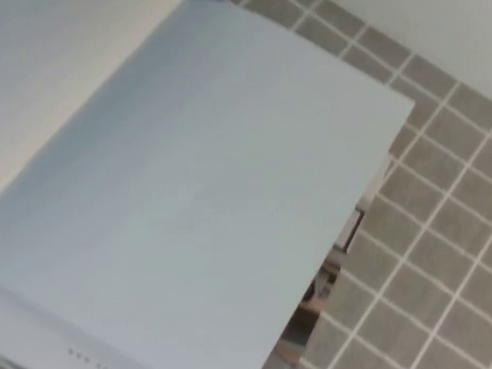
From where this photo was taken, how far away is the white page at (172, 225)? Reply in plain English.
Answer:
The white page at (172, 225) lies at roughly 41.8 cm from the camera.
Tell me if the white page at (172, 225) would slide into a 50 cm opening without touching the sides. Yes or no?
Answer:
Yes.
